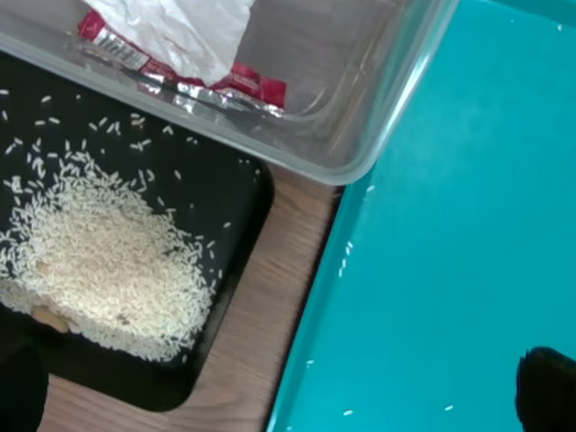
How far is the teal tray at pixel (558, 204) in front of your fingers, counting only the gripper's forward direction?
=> About 9.0 in.
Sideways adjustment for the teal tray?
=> Right: 7.4 in.
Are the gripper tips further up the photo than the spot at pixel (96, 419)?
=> Yes.
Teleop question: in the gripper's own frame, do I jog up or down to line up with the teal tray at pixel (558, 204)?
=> Down.
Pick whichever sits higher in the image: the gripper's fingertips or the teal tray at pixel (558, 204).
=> The teal tray at pixel (558, 204).
